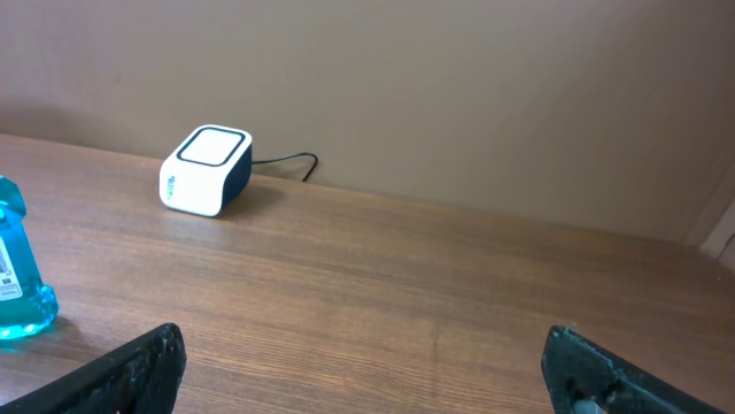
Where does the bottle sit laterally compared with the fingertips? Left: 10.1 inches
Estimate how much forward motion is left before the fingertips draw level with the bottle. 5.9 inches
